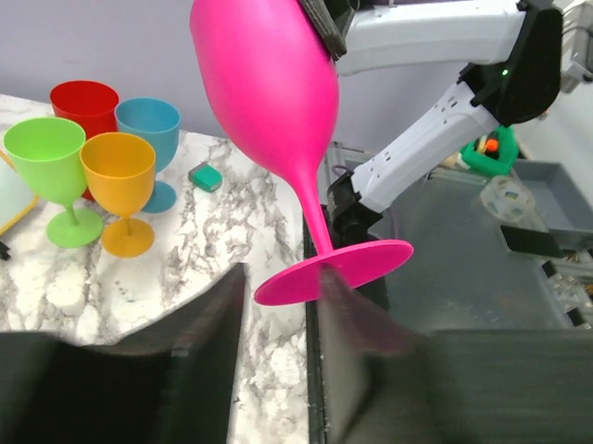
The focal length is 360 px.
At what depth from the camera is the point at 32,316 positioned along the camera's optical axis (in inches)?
17.76

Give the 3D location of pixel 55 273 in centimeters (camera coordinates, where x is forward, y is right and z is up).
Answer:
(49.4, -33.6, -6.4)

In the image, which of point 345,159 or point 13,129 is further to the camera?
point 345,159

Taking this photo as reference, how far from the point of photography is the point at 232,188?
68.4 cm

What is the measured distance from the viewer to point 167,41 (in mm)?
662

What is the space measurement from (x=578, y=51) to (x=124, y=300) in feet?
2.513

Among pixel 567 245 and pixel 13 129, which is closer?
pixel 13 129

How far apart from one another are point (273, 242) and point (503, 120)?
382 millimetres

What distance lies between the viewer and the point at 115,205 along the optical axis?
17.94 inches

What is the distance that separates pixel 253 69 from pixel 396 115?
691 mm

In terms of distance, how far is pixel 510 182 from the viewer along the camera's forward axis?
34.41 inches

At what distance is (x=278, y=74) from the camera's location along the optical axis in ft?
0.574

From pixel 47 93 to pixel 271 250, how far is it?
22.40 inches

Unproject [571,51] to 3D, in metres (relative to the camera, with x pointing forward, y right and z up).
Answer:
(0.584, 0.442, 0.285)

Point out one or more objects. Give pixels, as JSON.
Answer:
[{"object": "cups", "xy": [118, 171]}]

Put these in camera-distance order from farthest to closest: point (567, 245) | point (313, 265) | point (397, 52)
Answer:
point (567, 245) → point (397, 52) → point (313, 265)

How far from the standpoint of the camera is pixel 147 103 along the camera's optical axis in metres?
0.524

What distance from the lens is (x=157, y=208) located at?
0.606m
